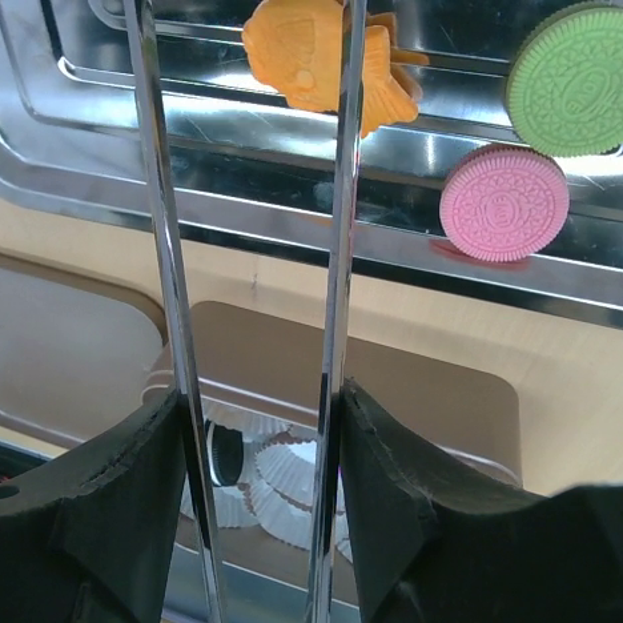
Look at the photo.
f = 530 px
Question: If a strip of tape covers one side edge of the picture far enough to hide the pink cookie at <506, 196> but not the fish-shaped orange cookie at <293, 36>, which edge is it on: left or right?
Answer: right

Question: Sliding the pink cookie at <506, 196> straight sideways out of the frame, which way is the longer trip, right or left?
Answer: left

